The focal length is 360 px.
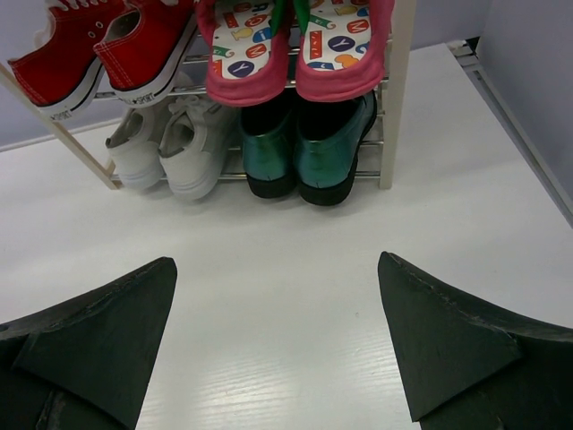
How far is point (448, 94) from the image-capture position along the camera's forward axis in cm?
58.7

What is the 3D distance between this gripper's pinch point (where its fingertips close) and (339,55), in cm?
24.3

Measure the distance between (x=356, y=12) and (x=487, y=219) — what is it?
0.304 meters

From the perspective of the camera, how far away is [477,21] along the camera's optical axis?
62.4 cm

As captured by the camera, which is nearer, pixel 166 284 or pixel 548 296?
pixel 166 284

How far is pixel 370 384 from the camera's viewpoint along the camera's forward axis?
38.5 centimetres

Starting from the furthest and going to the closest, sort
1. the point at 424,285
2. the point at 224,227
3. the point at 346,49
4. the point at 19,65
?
the point at 224,227 → the point at 19,65 → the point at 346,49 → the point at 424,285

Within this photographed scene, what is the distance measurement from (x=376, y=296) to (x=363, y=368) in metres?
0.086

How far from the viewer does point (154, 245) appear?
526 millimetres

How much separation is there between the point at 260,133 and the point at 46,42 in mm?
251

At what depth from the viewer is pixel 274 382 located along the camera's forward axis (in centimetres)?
40.1

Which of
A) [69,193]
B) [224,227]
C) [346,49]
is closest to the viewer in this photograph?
[346,49]

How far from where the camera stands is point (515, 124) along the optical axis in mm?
554

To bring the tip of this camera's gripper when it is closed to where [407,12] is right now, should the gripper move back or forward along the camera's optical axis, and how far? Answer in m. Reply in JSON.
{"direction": "forward", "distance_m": 0.147}

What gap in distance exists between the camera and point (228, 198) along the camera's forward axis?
1.796 ft

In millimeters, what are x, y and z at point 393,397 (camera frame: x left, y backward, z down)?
(-112, -375, 192)

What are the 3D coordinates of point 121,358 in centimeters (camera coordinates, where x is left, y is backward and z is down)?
(4.8, -10.1, 4.1)

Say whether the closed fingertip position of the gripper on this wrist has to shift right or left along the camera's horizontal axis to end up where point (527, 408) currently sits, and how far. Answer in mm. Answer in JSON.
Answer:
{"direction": "right", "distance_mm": 46}

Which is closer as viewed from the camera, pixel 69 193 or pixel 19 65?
pixel 19 65

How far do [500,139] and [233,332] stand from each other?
47.2 centimetres

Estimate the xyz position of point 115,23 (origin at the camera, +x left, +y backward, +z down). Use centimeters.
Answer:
(18.4, -37.2, -20.6)

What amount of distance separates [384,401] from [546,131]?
0.449 meters

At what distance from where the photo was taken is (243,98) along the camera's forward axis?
34.0cm

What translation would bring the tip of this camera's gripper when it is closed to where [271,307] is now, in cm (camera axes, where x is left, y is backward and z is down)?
(1.6, -29.8, 9.5)

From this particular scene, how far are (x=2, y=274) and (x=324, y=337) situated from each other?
1.667 ft

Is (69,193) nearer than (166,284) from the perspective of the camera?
No

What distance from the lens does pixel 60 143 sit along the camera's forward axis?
0.685 metres
